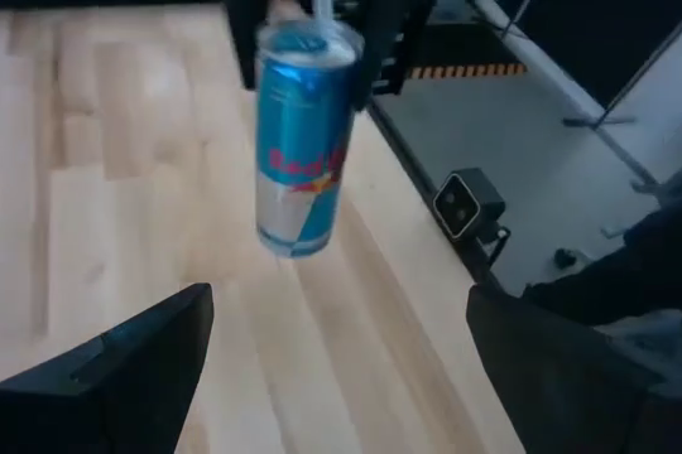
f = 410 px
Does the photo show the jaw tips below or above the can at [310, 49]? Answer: In the photo, the jaw tips are below the can at [310, 49].
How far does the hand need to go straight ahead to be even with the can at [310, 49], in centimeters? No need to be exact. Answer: The can at [310, 49] lies ahead of the gripper tips, along the gripper axis, by 11 cm.
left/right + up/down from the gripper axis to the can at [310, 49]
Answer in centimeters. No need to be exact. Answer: In gripper coordinates, pointing the fingers straight at the can at [310, 49] calls for a shift of 1 cm left and 7 cm up.
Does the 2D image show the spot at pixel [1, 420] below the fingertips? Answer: Yes.
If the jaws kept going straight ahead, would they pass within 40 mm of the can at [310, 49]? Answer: No
